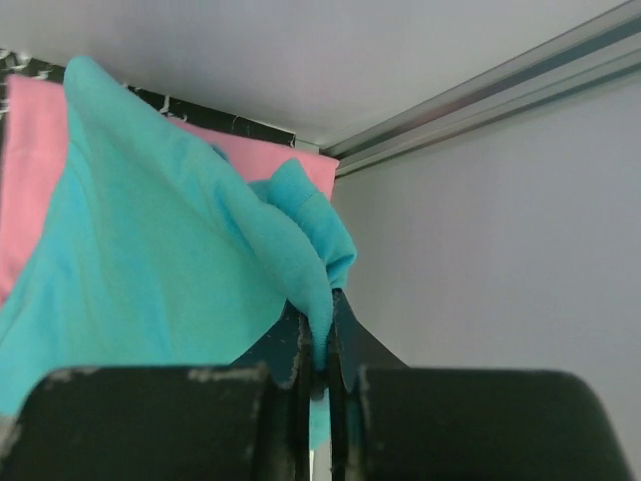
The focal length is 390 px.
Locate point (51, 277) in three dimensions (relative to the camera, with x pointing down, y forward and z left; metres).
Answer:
(0.018, 0.221, 0.155)

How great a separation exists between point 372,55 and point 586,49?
123 mm

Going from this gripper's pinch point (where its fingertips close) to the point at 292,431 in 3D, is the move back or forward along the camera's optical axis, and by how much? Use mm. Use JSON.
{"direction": "back", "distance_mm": 96}

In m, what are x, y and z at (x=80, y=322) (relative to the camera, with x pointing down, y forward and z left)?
(0.042, 0.212, 0.133)

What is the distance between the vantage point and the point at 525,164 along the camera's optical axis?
25.9 centimetres

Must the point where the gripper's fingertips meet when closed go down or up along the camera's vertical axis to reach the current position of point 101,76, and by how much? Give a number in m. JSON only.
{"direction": "up", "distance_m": 0.095}

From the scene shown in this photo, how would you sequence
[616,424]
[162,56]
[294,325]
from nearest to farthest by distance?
[294,325] → [616,424] → [162,56]

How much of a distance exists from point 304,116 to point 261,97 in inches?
1.80

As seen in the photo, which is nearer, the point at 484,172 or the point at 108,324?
the point at 108,324

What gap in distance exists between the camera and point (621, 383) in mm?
201

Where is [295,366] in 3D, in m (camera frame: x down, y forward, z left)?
(0.024, 0.077, 0.006)

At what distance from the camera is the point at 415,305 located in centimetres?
33.1

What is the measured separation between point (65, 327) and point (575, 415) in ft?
0.815

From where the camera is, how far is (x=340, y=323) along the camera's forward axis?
0.346ft

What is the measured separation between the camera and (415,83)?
0.946 feet

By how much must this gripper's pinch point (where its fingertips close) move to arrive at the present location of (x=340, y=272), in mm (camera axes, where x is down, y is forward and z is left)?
(-10, -12, -7)

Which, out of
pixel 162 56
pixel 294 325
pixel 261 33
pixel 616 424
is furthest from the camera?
pixel 162 56

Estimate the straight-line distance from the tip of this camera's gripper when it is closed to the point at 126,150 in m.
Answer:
0.114

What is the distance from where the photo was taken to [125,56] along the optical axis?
0.911 ft

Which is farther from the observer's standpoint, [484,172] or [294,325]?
[484,172]

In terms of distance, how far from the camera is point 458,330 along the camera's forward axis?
291mm

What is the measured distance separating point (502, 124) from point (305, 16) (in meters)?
0.153

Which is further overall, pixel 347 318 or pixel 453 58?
pixel 453 58

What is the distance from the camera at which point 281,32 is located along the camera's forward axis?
9.49 inches

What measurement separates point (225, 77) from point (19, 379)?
9.33 inches

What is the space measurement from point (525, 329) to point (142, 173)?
240mm

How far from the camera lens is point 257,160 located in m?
0.323
